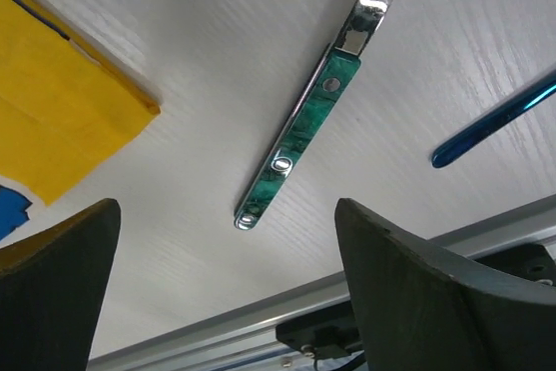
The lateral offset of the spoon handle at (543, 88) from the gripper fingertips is 12.7 cm right.
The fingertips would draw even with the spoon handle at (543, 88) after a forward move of 3.9 cm.
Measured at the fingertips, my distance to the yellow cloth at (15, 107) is 9.8 cm.
